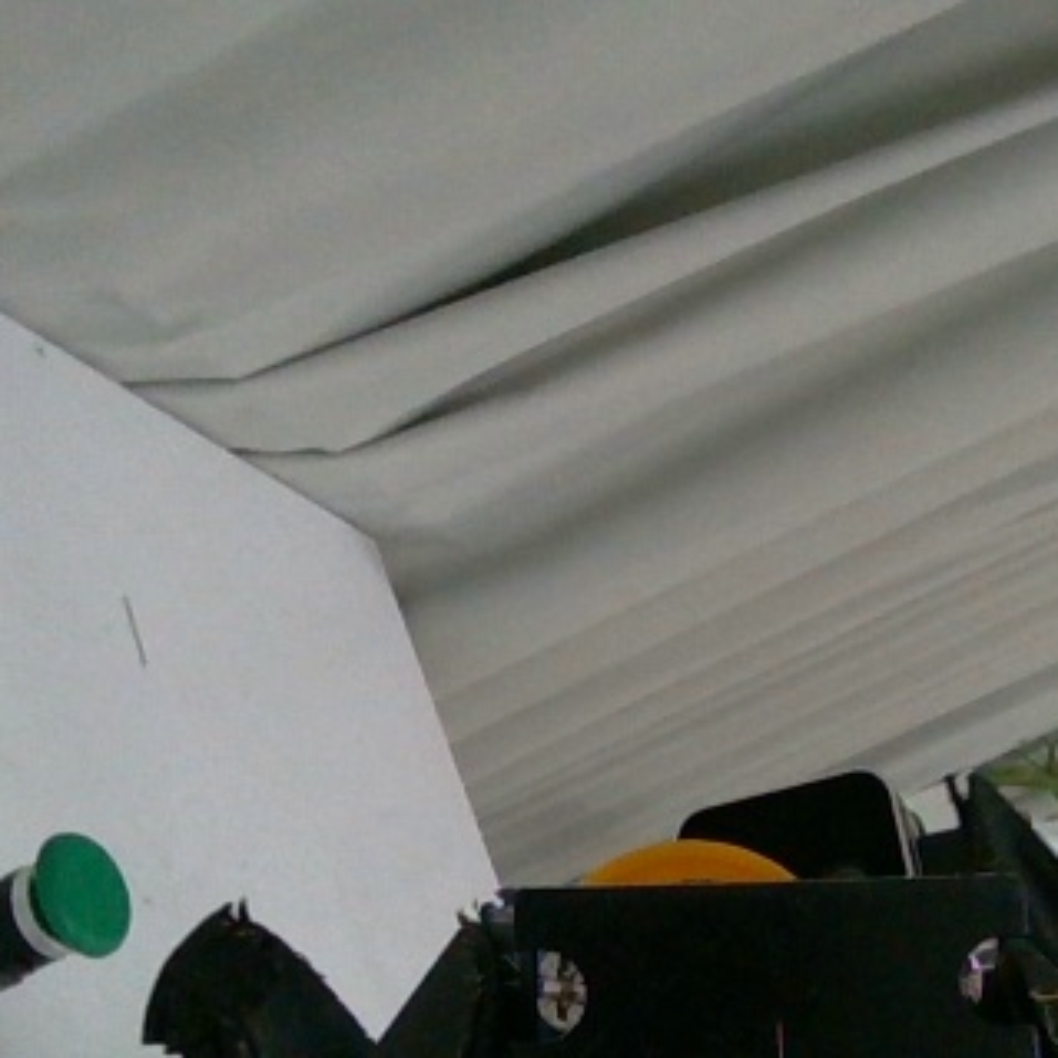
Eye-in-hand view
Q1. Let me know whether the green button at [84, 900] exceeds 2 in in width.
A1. no

